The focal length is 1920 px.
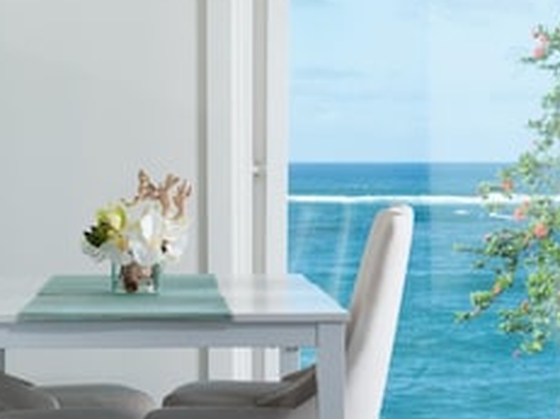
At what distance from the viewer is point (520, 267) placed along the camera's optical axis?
561 cm

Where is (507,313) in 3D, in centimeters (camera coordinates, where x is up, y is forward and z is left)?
(-30, 560, -66)

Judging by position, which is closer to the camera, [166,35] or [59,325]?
[59,325]

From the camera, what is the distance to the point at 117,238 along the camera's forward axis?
4165 millimetres

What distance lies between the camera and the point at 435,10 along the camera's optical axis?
559 centimetres

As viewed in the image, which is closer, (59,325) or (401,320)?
(59,325)

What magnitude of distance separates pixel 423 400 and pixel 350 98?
0.90m

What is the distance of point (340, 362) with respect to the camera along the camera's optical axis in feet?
12.3

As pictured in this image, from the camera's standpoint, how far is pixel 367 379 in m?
4.19

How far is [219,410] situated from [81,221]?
134cm

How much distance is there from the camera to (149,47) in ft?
17.6

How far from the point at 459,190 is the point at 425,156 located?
14cm

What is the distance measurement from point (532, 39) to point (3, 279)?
176 centimetres

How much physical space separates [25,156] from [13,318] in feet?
5.87

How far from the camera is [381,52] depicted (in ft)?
18.3

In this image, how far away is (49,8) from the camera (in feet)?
17.6

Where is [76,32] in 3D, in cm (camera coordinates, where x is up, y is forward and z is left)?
(49, 536, 57)

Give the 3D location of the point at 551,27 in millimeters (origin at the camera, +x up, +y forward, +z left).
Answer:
(521, 5613, -777)

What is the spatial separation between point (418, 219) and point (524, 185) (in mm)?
324

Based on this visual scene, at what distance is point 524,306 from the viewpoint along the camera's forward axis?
5.60 metres

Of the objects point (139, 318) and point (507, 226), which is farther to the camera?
point (507, 226)
